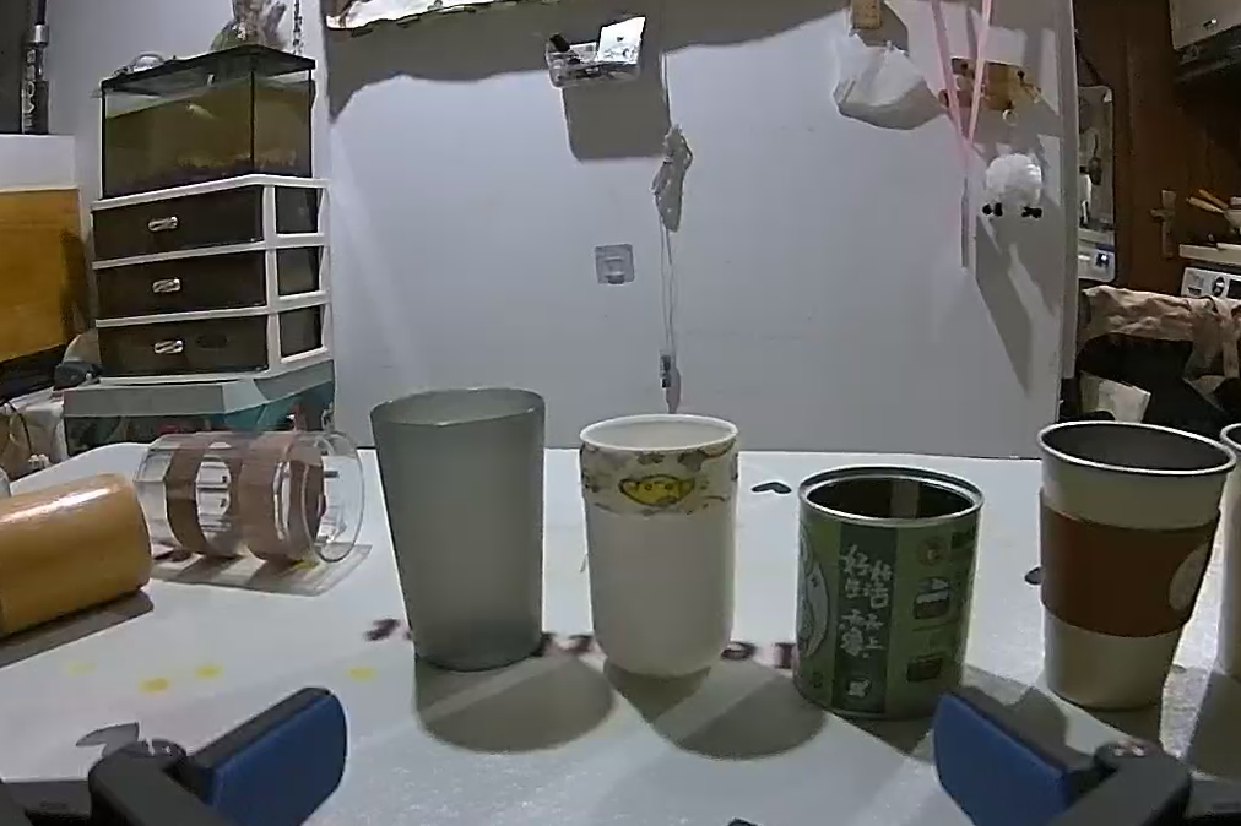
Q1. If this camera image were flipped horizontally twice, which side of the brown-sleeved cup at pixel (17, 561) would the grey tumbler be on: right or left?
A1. Right.

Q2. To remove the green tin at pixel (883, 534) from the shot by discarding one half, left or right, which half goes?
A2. Right.

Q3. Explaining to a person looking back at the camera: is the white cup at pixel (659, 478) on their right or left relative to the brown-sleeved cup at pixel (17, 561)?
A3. Left.

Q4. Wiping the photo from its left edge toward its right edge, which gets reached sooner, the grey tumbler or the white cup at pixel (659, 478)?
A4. The grey tumbler.

